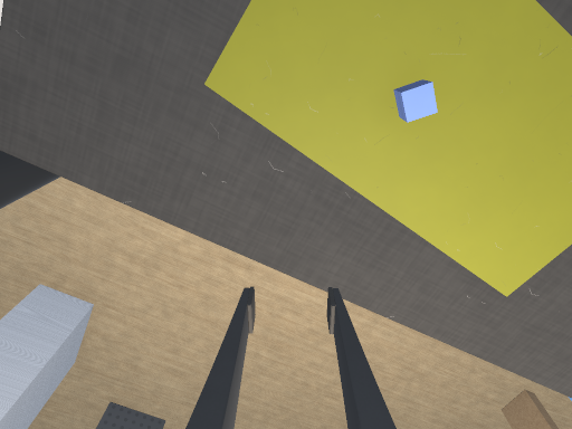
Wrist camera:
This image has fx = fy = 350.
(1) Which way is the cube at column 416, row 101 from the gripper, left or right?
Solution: Right.
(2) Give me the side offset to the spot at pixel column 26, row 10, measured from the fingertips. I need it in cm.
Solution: 26.8 cm left, roughly.
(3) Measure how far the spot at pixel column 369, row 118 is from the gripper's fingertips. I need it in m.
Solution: The spot at pixel column 369, row 118 is 0.271 m away.
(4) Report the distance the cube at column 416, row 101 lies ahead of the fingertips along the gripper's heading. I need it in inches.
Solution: Still 8.6 in.
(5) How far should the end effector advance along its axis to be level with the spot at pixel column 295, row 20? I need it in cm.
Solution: Around 25.0 cm forward.
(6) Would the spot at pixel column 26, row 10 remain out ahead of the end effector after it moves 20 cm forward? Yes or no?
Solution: Yes
